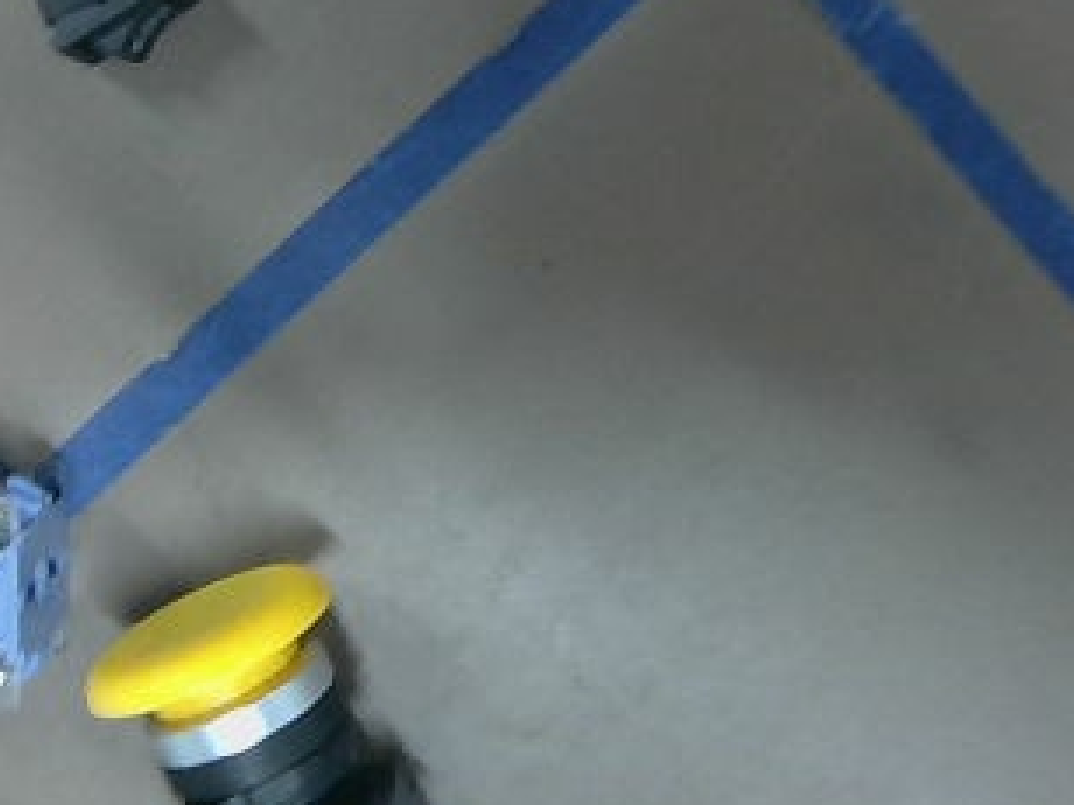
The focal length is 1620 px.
(1) Measure the yellow button located at (x=215, y=645) for me, longest side. Tell me briefly.
Solution: Around 38 millimetres long.
(2) Estimate depth: the yellow button located at (x=215, y=645). Tell me briefly.
Solution: Roughly 236 millimetres.
